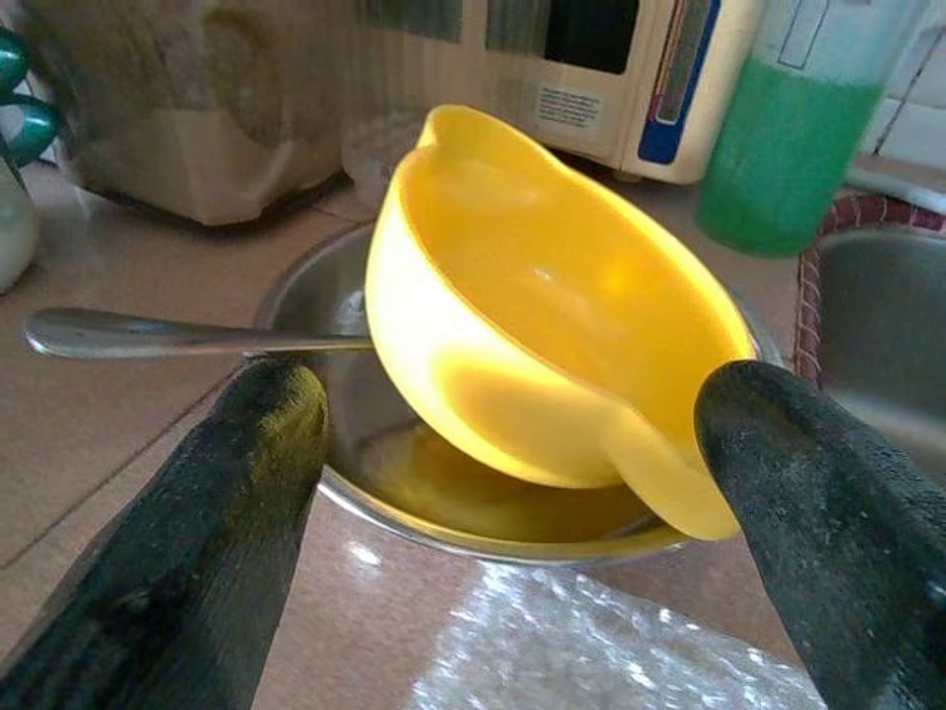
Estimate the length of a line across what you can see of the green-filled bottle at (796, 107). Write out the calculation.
True size ≈ 5.6 cm
Opposite edges: (740, 81), (861, 139)
Size in the image = √((861 - 740)² + (139 - 81)²) = 134 px
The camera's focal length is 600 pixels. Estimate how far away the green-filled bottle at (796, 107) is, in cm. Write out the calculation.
Depth = focal length · true size / size in the image = 600 · 5.6 / 134 = 25.1 cm
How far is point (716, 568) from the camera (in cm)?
16.3
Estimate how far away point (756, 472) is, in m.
0.084
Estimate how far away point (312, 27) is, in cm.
22.8
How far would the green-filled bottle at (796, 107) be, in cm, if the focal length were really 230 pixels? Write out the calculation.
Depth = focal length · true size / size in the image = 230 · 5.6 / 134 = 9.6 cm
